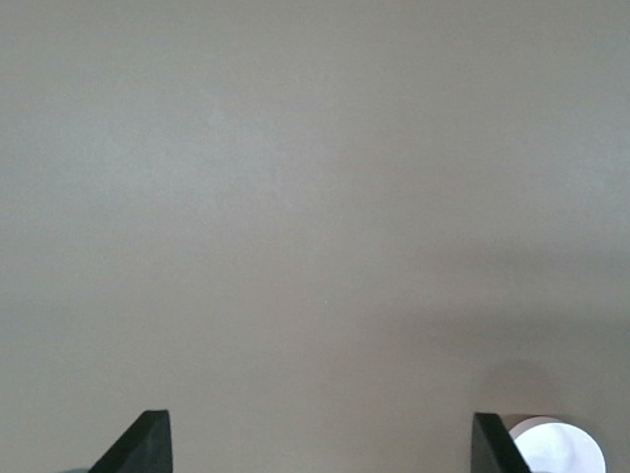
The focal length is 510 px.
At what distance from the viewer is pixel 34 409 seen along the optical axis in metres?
0.646

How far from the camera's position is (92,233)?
62.5 cm

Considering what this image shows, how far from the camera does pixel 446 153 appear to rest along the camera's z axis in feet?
1.904

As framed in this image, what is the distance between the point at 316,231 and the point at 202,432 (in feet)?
0.935

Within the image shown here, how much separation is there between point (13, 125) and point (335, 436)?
530mm

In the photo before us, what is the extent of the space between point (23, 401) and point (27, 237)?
0.202 meters

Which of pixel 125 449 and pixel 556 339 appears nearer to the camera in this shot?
pixel 125 449

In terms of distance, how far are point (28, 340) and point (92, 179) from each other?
0.213 metres

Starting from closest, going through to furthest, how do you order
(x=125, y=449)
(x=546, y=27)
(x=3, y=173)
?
(x=125, y=449) < (x=546, y=27) < (x=3, y=173)

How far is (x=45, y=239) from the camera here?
2.069 feet

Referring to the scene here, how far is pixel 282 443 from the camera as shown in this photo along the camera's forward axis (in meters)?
0.620

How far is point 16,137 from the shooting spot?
24.65 inches

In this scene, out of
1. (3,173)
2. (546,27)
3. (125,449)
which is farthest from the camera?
(3,173)

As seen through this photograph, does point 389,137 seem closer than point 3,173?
Yes

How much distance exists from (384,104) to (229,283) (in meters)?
0.275

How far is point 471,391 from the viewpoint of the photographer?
1.949 ft

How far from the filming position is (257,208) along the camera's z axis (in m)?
0.605

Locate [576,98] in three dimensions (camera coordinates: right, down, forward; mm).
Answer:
(298, -158, 563)

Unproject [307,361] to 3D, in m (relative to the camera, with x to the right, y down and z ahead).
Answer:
(-0.008, 0.150, 0.611)

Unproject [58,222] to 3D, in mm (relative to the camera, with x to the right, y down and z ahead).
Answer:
(-303, -17, 628)

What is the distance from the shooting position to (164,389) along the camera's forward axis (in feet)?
2.064

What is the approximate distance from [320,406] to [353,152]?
30.6 cm

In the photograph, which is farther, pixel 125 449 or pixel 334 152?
pixel 334 152
